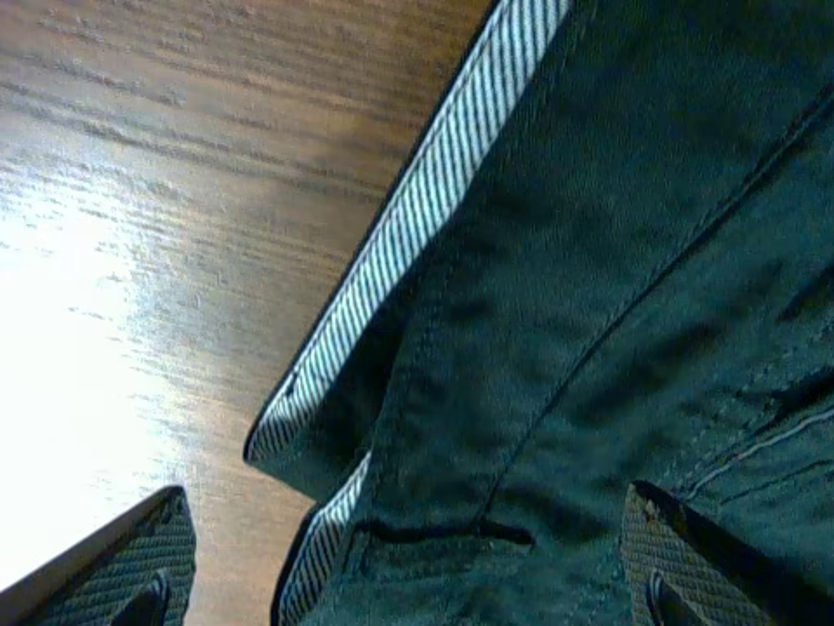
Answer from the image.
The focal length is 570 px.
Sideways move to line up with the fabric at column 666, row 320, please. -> About 2.4 in to the right, I think.
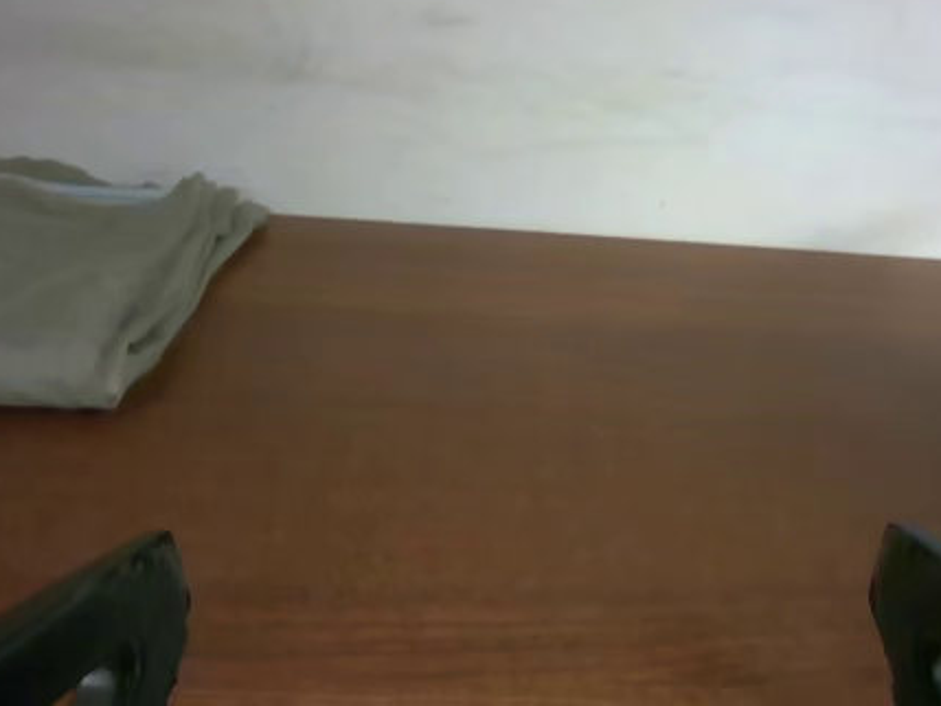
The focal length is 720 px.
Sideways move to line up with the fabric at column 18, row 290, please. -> About 11.5 in to the left, I think.
